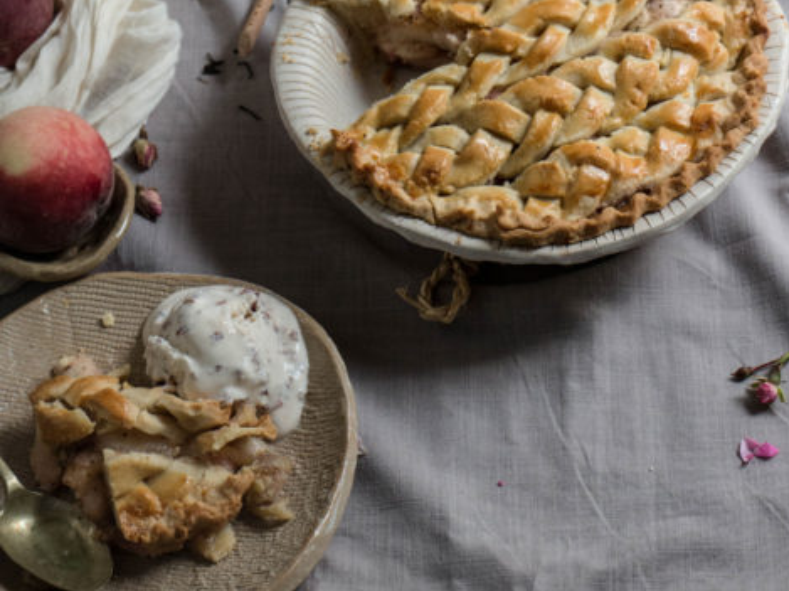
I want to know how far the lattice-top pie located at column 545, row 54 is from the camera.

Estimated at 0.995 m.

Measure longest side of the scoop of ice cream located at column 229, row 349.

About 0.081 m, I think.

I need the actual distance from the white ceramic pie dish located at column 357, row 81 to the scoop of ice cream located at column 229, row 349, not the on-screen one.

About 0.181 m, straight-line.

